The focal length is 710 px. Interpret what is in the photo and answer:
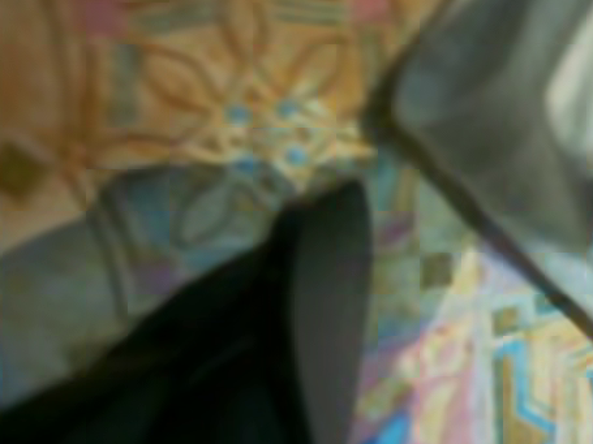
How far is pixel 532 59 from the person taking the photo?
0.146m

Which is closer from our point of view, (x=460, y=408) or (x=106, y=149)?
(x=106, y=149)

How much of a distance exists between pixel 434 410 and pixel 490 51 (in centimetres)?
8.0

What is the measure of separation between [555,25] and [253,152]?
2.69 inches

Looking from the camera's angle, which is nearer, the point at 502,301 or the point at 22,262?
the point at 22,262

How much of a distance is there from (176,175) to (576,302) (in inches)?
3.74

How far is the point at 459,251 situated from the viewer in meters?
0.152

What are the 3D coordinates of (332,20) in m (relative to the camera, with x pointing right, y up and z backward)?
(0.007, 0.036, -0.134)

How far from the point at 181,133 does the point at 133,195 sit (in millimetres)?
13

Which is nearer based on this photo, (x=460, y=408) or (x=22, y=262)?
(x=22, y=262)

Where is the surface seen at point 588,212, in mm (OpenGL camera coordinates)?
(68, 3, -158)

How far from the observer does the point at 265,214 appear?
0.138m

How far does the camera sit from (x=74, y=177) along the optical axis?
0.129 m

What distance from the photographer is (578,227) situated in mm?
158

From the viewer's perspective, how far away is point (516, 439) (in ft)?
0.548

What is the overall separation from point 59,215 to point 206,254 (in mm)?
23

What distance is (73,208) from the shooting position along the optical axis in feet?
0.427

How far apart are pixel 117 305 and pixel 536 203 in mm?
86

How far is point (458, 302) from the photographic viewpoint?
15.4 centimetres

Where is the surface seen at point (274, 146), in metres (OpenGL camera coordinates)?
(-0.003, 0.013, -0.136)

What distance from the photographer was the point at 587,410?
0.172 meters
